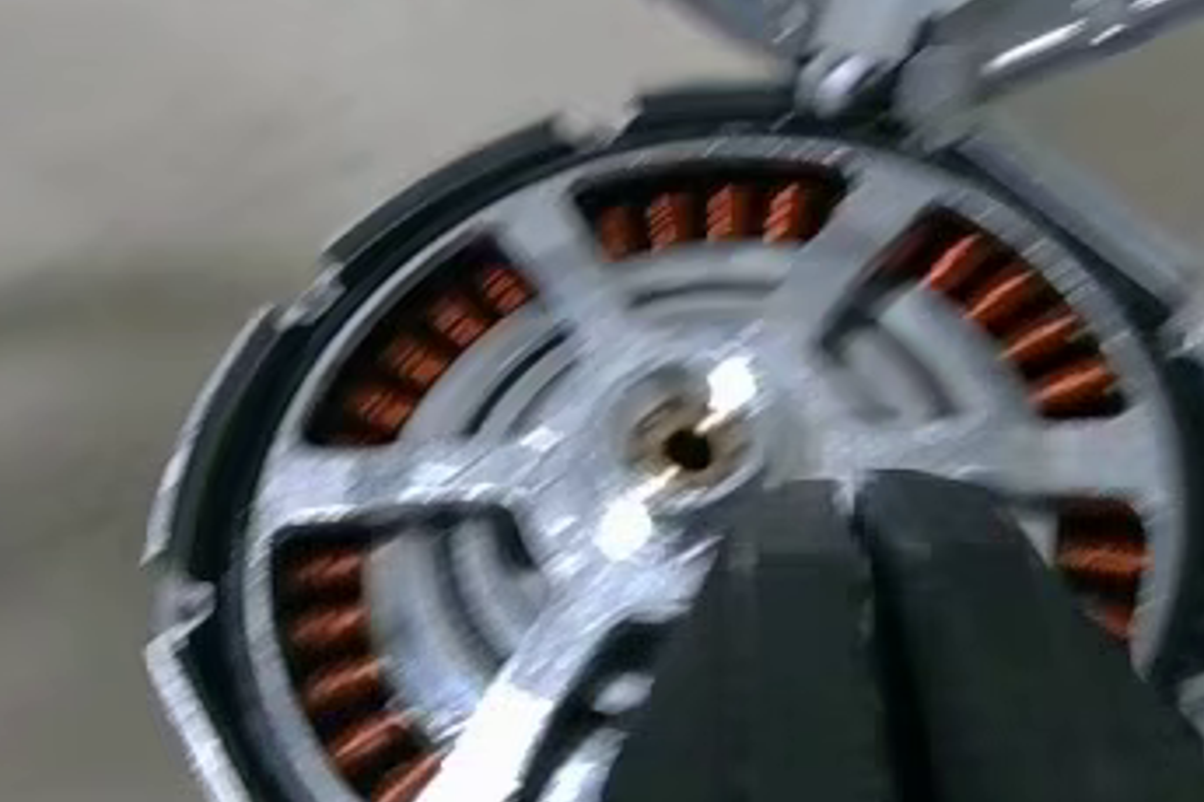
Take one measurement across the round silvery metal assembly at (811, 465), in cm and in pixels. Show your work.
Real span: about 8.8 cm
Endpoints: (189, 746), (1185, 297)
Span in pixels = sqrt((1185 - 189)^2 + (746 - 297)^2) = 1093 px
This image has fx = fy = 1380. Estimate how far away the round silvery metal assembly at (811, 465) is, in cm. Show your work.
Distance = focal length * real span / span in pixels = 1380 * 8.8 / 1093 = 11.1 cm
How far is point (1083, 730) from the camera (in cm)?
6.8
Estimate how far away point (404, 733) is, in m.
0.11
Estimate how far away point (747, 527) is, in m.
0.09
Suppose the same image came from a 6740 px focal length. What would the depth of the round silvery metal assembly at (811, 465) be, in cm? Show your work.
Distance = focal length * real span / span in pixels = 6740 * 8.8 / 1093 = 54.3 cm
